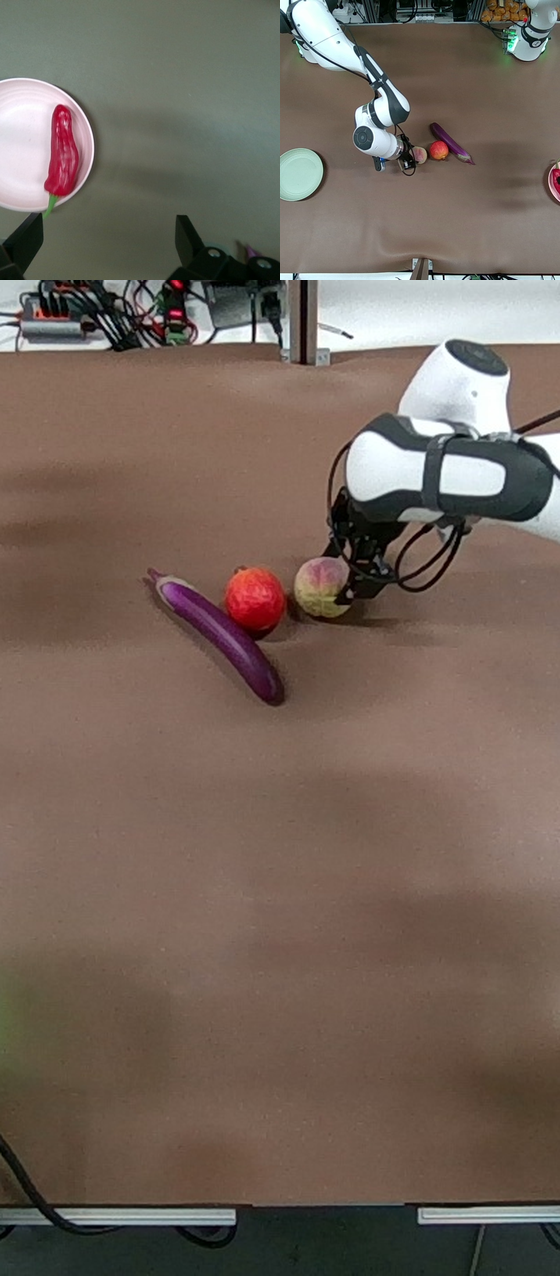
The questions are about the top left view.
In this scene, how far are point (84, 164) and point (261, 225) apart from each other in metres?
0.336

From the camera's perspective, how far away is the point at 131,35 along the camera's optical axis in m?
0.341

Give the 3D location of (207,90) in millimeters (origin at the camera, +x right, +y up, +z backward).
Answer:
(107, 79, -370)

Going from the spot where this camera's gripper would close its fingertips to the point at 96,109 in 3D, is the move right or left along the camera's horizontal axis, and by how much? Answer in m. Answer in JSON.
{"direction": "left", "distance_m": 0.047}

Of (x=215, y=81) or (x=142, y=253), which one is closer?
(x=215, y=81)

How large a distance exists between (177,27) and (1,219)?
416mm

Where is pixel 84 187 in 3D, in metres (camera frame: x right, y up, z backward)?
(-0.091, -0.080, -0.367)

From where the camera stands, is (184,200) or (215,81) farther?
(184,200)

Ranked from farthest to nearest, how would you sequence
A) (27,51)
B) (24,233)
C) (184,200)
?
(184,200)
(27,51)
(24,233)

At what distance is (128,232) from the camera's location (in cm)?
39.0

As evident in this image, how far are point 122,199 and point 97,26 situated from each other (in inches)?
10.84

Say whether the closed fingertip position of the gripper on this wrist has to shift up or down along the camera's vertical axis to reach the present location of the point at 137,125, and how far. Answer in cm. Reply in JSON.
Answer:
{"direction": "up", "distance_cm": 8.8}

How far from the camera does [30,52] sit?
0.323 meters

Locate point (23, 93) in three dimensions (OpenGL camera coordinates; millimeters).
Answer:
(-173, 69, -323)

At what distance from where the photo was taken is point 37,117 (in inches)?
13.20

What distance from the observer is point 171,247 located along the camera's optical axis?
0.406 metres

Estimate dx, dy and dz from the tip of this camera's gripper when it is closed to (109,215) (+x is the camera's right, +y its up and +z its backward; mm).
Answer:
(-30, -63, -218)

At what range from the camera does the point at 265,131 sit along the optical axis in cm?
39.5

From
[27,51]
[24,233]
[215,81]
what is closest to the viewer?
[24,233]

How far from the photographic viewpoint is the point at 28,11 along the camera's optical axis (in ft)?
1.034

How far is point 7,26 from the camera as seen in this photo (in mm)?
314

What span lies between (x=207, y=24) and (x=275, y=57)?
0.406 ft

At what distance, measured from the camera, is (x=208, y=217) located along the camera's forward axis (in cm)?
40.6

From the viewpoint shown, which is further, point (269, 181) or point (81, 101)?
point (269, 181)

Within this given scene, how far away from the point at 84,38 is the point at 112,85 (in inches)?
3.20

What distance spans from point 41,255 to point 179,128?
320 mm

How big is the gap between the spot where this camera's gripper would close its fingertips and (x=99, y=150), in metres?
0.208
